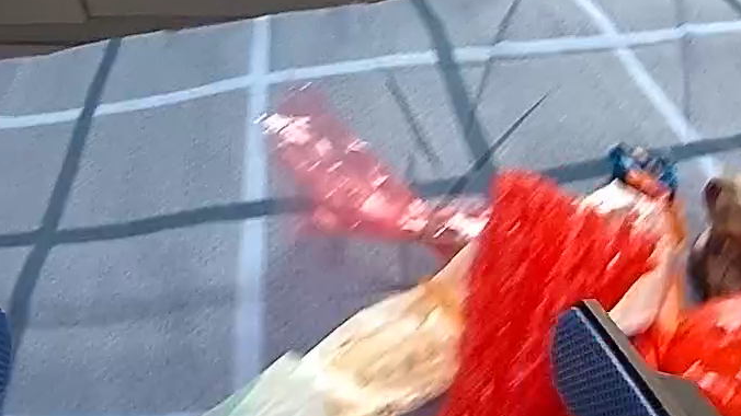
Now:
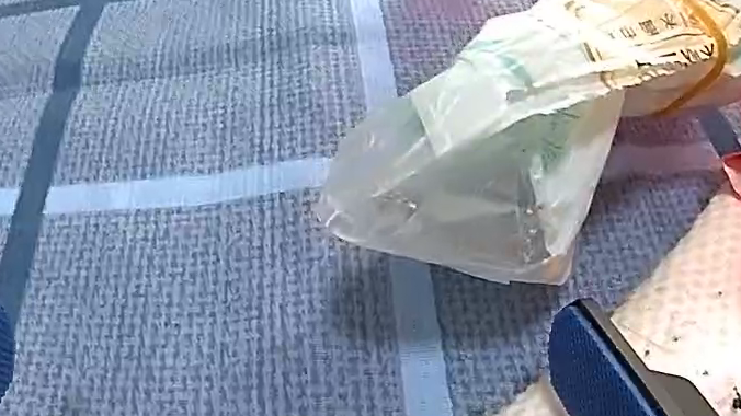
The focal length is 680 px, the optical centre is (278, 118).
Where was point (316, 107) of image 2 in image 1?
[199, 366]
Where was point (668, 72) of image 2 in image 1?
[413, 408]
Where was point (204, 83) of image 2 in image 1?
[119, 335]
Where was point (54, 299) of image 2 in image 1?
out of view
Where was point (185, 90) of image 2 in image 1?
[105, 341]
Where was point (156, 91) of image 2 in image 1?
[83, 340]
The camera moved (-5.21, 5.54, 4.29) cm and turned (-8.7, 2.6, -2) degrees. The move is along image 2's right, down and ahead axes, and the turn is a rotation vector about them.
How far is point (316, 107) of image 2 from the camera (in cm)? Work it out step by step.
Same point in image 1: (199, 366)
Lens distortion: too large to triangulate
Estimated depth ≈ 19.8 cm
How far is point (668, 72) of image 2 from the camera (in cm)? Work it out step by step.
Same point in image 1: (413, 408)
Lens distortion: too large to triangulate
Estimated depth ≈ 12.0 cm
